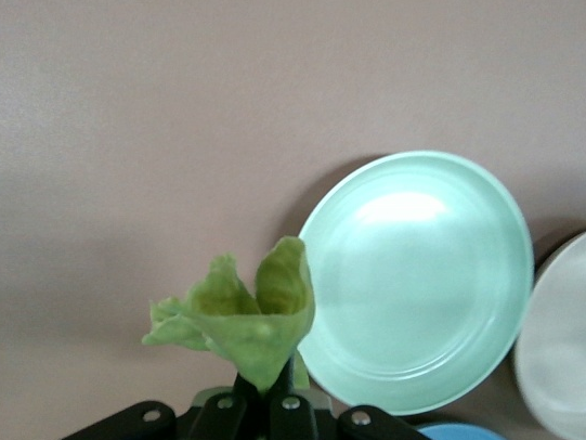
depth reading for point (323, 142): 29.9cm.
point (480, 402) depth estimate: 35.7cm.
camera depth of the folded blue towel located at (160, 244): Folded blue towel not visible.
